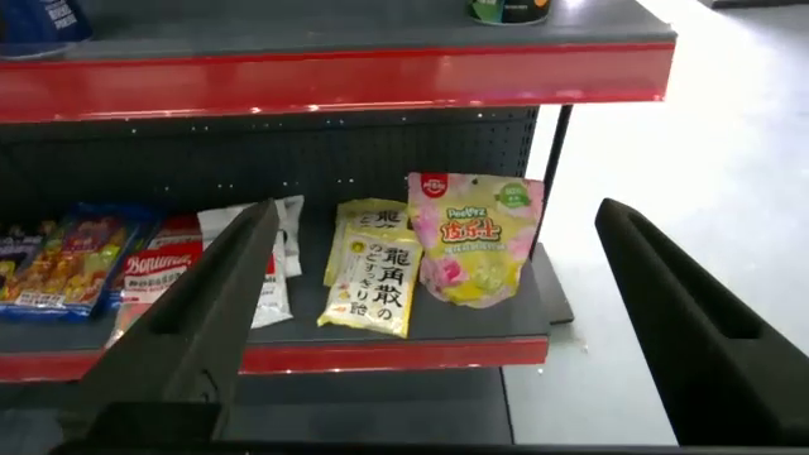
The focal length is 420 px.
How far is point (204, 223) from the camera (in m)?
0.676
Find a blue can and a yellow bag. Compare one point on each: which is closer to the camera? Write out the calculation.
Blue can: at (43, 24), depth ≈ 27.7 cm
Yellow bag: at (369, 303), depth ≈ 60.3 cm
Compare the depths: 27.7 < 60.3
Answer: blue can
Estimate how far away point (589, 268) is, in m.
1.274
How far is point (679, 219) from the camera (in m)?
1.441
